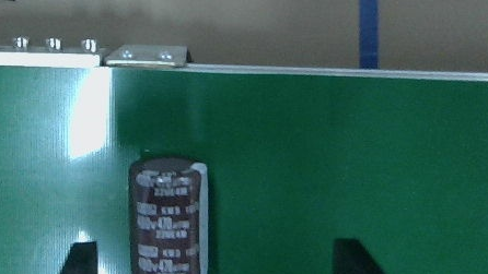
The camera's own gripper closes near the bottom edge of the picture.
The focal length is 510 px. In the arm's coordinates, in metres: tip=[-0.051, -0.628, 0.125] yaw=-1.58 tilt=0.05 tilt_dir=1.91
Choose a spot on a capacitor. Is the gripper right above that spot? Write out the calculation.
Capacitor: at (169, 214)
Spot straight below the gripper: (209, 207)
Error right in the picture ≈ -0.016 m
Error up in the picture ≈ 0.000 m
Picture right, in the arm's axes = (cos(yaw), sin(yaw)) = (cos(-1.58), sin(-1.58)) = (-0.009, -1.000)
Picture up, in the arm's axes = (-sin(yaw), cos(yaw)) = (1.000, -0.009)
Move = error right · picture right + error up · picture up = -0.016 · (-0.009, -1.000) + 0.000 · (1.000, -0.009) = (0.000, 0.016) m
Target = tip + move = (-0.051, -0.628) + (0.000, 0.016) = (-0.051, -0.612) m
Distance to move = √(0.000² + 0.016²) = 0.016 m
Lined up (within 0.02 m)? 0.016 < 0.02, so yes
